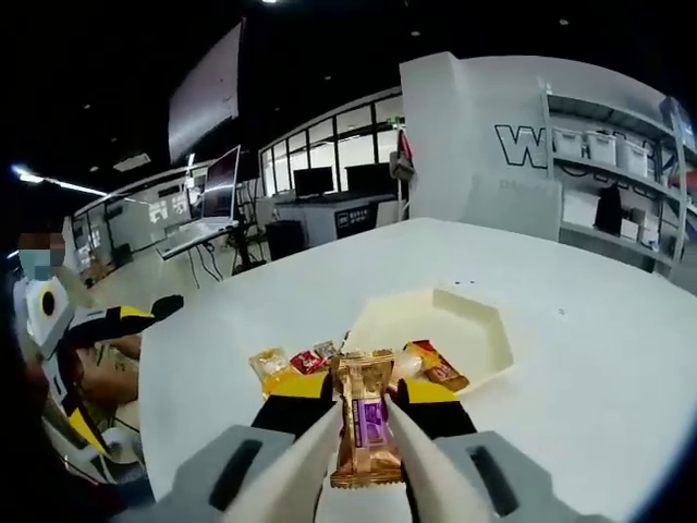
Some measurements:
the tray at column 479, row 332 range from camera (meters): 0.289
the gold snack bar at column 364, row 432 compared to point column 541, row 178, nearer: gold snack bar at column 364, row 432
point column 186, row 199 distance from lens (meters): 4.533
more remote of point column 419, row 202 and point column 235, row 347: point column 419, row 202
depth reading for point column 183, row 394 (meters): 0.204
point column 413, row 116 distance to camera (meters): 2.225
point column 419, row 278 z distance from camera (meters): 0.481
d(the tray at column 479, row 332, point column 186, row 199) (meters): 6.681
